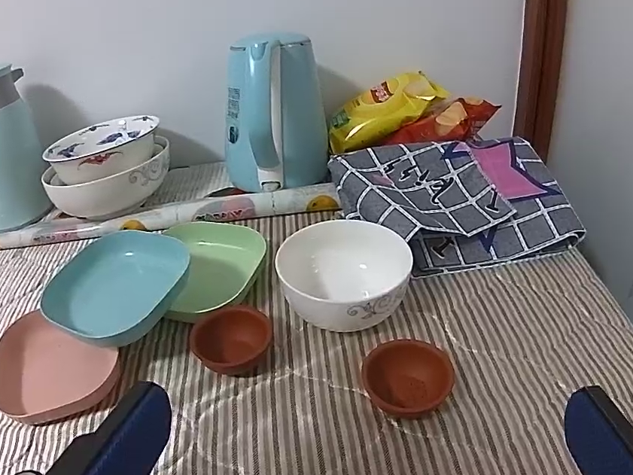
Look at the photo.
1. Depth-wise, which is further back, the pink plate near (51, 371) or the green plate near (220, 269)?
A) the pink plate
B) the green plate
B
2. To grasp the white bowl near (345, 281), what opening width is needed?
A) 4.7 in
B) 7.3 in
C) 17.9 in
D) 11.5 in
A
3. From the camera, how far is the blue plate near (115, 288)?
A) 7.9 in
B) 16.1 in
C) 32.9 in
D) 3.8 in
B
